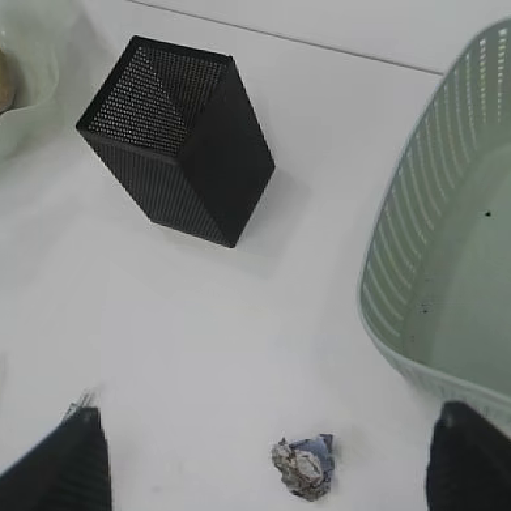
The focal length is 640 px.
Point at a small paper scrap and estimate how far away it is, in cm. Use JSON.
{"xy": [303, 463], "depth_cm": 35.1}
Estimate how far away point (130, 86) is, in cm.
39.7
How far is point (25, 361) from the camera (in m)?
0.44
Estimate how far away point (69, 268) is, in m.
0.47
